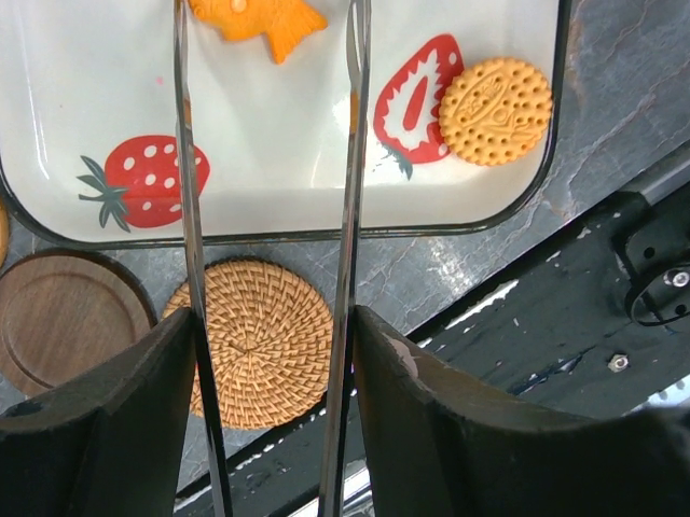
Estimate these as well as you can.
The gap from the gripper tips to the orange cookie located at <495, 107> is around fifteen centimetres.
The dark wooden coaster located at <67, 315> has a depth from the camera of twenty-four centimetres.
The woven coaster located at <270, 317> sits twenty-five centimetres from the camera.
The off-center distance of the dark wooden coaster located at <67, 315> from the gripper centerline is eleven centimetres to the left.
